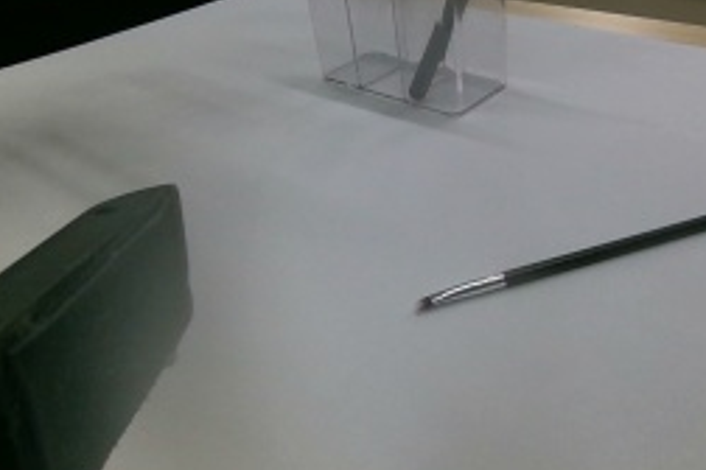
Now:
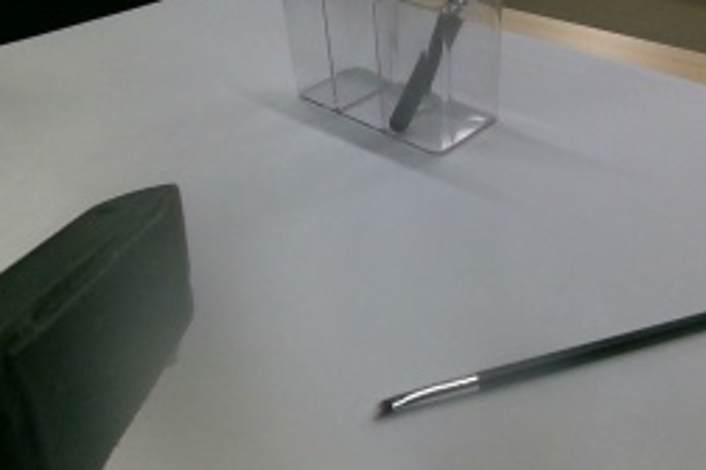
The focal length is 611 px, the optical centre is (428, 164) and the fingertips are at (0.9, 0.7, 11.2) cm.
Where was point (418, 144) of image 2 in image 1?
[436, 107]
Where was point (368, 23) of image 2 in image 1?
[385, 3]
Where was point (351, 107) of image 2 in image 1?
[373, 83]
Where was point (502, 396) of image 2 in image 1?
[524, 291]
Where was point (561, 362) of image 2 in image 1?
[575, 262]
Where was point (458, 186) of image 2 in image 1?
[474, 140]
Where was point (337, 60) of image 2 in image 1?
[359, 43]
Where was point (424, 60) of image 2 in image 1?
[438, 28]
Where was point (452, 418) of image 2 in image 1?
[480, 312]
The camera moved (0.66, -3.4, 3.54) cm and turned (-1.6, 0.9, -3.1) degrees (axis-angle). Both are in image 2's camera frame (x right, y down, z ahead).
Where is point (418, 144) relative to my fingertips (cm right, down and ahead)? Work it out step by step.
In image 1: (436, 107)
Lens distortion: small
Without the rotation = (436, 107) rotated by (1.6, -0.9, 3.1) degrees = (430, 90)
Shift in y = 90 − 144 = -54 px
Pixels from centre = 90 − 164 = -74 px
Depth = (focal length × move down − pixels from centre × move ahead) / shift = (611 × (-3.4) − (-74) × 3.54) / (-54) = (-2077.4 − (-261.96)) / (-54) = -1815.44 / (-54) = 33.6 cm
Right of the camera = (x − centre x) × depth / focal length = (418 − 428) × 33.6 / 611 = -0.5 cm
Down from the camera = (y − centre y) × depth / focal length = (144 − 164) × 33.6 / 611 = -1.1 cm
Offset = (right, down, depth) − fingertips = (-0.5, -1.1, 33.6) − (0.9, 0.7, 11.2) = (-1.4, -1.8, 22.4) cm
Between the fingers? no
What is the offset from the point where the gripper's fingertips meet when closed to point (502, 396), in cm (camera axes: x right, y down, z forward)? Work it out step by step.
In image 1: (524, 291)
Lens distortion: small
Without the rotation = (524, 291) rotated by (1.6, -0.9, 3.1) degrees = (507, 278)
Shift in y = 278 − 396 = -118 px
Pixels from centre = 278 − 164 = 114 px
Depth = (focal length × move down − pixels from centre × move ahead) / shift = (611 × (-3.4) − 114 × 3.54) / (-118) = (-2077.4 − 403.56) / (-118) = -2480.96 / (-118) = 21.0 cm
Right of the camera = (x − centre x) × depth / focal length = (502 − 428) × 21.0 / 611 = 2.5 cm
Down from the camera = (y − centre y) × depth / focal length = (396 − 164) × 21.0 / 611 = 8.0 cm
Offset = (right, down, depth) − fingertips = (2.5, 8.0, 21.0) − (0.9, 0.7, 11.2) = (1.6, 7.3, 9.8) cm
Between the fingers? no
